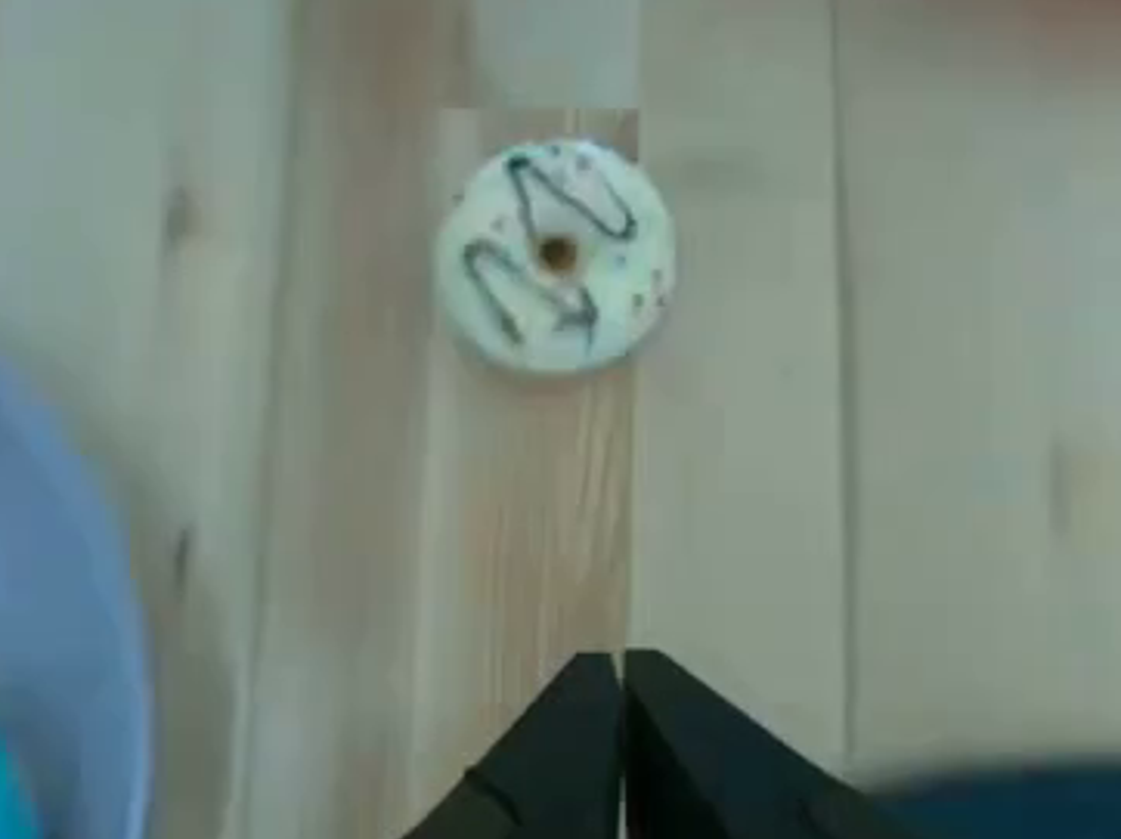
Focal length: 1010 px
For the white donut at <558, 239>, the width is 4.8 cm.
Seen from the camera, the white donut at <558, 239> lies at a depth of 20.2 cm.
